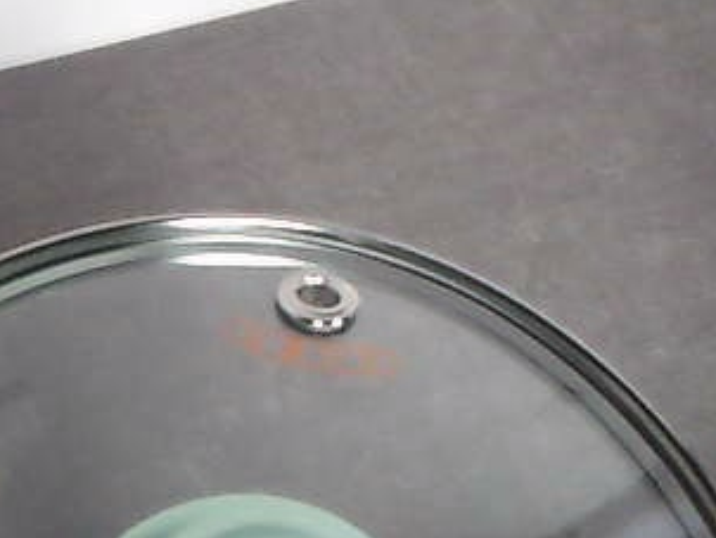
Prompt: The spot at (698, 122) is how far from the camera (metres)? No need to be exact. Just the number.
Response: 0.56

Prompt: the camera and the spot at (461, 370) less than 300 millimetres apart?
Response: yes

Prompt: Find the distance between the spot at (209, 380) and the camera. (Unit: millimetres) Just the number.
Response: 178

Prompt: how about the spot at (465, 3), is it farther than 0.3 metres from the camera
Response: yes

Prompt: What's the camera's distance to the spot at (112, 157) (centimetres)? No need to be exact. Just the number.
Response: 50

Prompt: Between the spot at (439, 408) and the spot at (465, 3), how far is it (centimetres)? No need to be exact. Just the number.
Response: 44

